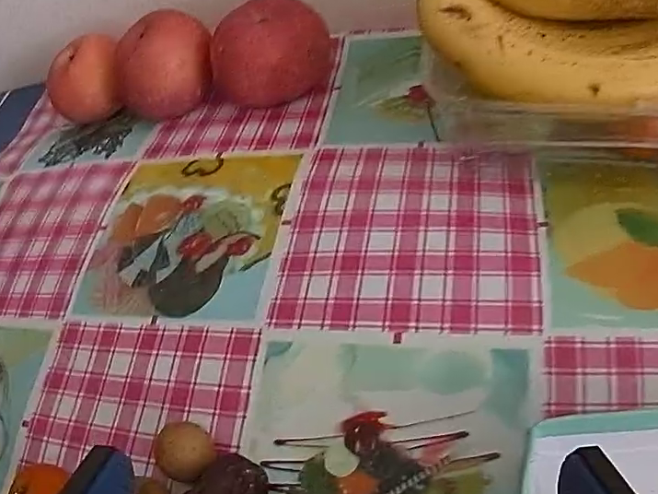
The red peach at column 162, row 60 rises 6cm from the table.
